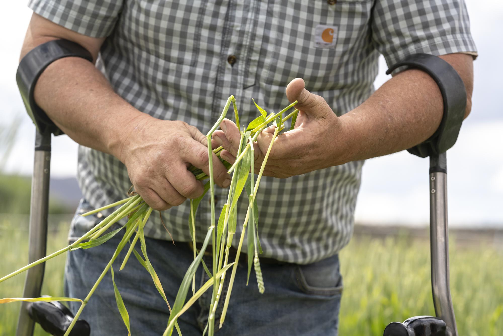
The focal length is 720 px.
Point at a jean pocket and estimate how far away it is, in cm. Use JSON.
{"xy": [320, 277], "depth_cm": 124.3}
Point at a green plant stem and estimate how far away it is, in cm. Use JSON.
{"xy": [244, 228], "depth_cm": 80.5}
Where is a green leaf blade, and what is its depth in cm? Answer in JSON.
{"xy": [97, 240], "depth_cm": 91.9}
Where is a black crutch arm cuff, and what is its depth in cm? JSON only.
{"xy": [449, 99], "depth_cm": 102.8}
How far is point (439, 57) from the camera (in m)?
1.065
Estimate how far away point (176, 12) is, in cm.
109.9
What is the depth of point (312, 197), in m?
1.182
